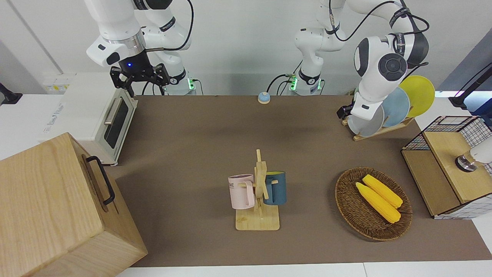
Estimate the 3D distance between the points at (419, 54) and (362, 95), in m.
0.169
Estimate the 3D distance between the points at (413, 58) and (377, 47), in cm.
10.7
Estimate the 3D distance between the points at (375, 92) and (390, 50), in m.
0.112
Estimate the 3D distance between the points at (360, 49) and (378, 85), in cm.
12.4
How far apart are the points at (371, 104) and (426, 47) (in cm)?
19.5
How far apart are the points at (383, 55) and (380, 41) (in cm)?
7.1
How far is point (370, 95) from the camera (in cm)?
69.4
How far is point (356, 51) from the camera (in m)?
0.712
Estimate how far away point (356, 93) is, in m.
0.745
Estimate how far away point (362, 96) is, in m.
0.723
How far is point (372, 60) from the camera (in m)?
0.642
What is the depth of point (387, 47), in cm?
63.2
